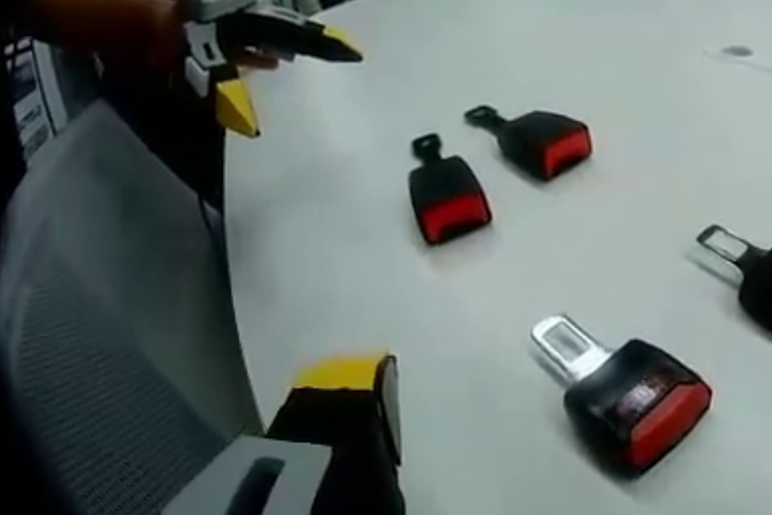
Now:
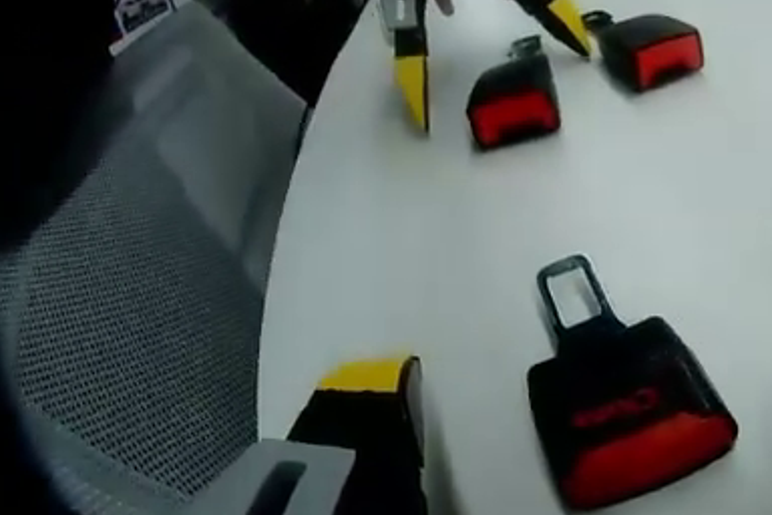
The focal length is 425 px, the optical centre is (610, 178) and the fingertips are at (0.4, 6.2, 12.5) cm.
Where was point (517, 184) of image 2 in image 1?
[471, 270]
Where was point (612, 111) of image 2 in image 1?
[528, 199]
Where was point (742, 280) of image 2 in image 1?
[669, 306]
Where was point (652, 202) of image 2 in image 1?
[586, 266]
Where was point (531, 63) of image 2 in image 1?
[451, 166]
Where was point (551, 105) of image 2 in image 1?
[484, 202]
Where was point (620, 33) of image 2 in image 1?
[524, 133]
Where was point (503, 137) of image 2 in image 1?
[447, 233]
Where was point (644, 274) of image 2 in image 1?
[600, 317]
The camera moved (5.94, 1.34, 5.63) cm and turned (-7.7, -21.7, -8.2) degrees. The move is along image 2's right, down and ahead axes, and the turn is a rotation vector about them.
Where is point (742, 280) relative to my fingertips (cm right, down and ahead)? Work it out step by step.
In image 1: (669, 306)
Lens distortion: too large to triangulate
Depth by eye ≈ 15.9 cm
Right of the camera ≈ 5.2 cm
Down from the camera ≈ 4.1 cm
Offset = (right, down, depth) - fingertips = (5.2, 4.1, 15.9) - (0.4, 6.2, 12.5) = (4.8, -2.1, 3.4) cm
Between the fingers? no
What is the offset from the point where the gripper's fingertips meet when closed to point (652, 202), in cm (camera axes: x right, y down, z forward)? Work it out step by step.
In image 1: (586, 266)
Lens distortion: small
Corrected for the turn = (586, 266) rotated by (7.7, 21.7, 8.2) degrees = (742, 217)
Disparity in x = 742 - 652 = 90 px
Pixels from centre = 742 - 610 = 132 px
Depth = (focal length * move right - pixels from centre * move ahead) / disparity = (425 * 5.94 - 132 * 5.63) / 90 = (2524.5 - 743.16) / 90 = 1781.34 / 90 = 19.8 cm
Right of the camera = (x - centre x) * depth / focal length = (652 - 610) * 19.8 / 425 = 2.0 cm
Down from the camera = (y - centre y) * depth / focal length = (202 - 178) * 19.8 / 425 = 1.1 cm
Offset = (right, down, depth) - fingertips = (2.0, 1.1, 19.8) - (0.4, 6.2, 12.5) = (1.6, -5.1, 7.3) cm
Between the fingers? no
